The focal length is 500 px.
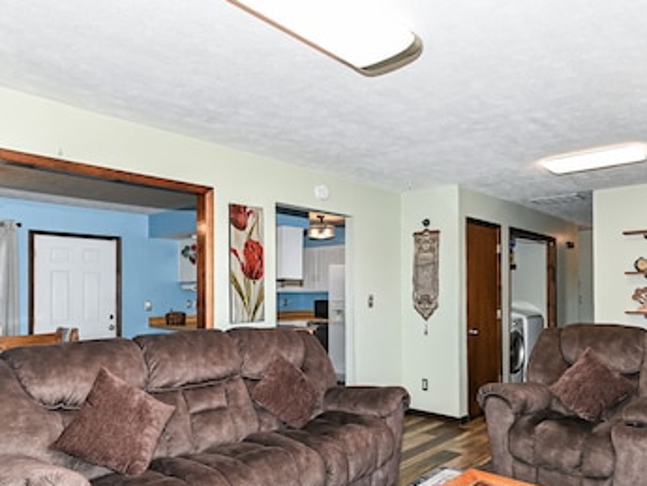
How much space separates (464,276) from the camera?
16.8ft

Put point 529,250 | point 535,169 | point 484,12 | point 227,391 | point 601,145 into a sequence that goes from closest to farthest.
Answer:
point 484,12 < point 227,391 < point 601,145 < point 535,169 < point 529,250

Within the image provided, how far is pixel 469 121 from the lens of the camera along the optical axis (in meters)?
3.27

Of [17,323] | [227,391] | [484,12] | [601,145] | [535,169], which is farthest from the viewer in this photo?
[17,323]

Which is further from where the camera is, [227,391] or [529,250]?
[529,250]

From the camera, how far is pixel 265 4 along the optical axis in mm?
1953

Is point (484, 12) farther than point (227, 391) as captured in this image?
No

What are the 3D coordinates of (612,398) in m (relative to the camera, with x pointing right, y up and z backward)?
(1.93, -1.04, -3.05)

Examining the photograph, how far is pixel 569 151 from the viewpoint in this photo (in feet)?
12.6

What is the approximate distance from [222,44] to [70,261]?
4934 millimetres

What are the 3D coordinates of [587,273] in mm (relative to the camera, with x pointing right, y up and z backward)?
(4633, -524, -8257)

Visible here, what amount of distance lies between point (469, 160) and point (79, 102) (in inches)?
111

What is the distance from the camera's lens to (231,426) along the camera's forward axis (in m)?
2.93

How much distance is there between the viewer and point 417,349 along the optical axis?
5341 millimetres

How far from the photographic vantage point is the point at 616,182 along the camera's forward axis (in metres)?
4.89

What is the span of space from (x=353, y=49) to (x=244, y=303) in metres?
2.33

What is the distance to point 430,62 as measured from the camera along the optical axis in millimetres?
2493

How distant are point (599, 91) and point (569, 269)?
19.5 ft

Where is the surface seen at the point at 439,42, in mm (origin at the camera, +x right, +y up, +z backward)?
(531, 880, -2289)

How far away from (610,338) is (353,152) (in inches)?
95.0

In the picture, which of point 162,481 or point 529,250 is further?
point 529,250

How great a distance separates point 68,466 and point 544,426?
2641mm

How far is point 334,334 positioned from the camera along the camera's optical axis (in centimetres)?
678
